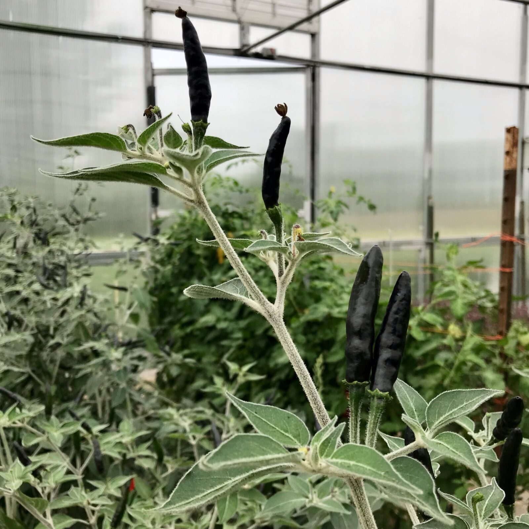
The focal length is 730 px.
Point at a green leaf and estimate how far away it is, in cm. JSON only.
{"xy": [211, 485], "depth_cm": 26.6}
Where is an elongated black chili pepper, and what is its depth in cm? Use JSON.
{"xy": [362, 317], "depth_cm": 29.4}
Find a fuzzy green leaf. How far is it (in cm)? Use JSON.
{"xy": [248, 452], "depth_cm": 25.3}
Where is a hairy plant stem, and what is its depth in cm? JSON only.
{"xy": [355, 410], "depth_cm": 29.9}
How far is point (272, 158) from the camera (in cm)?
31.6
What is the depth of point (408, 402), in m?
0.318
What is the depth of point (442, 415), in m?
0.302
